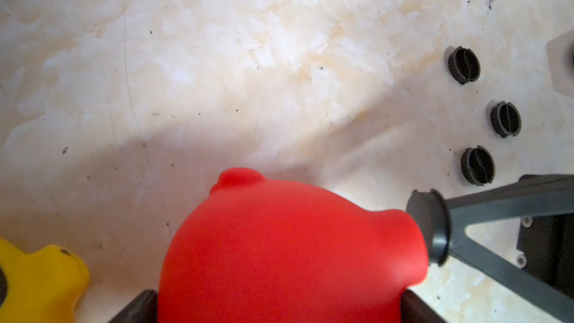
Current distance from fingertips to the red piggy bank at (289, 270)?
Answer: 3.0 centimetres from the fingertips.
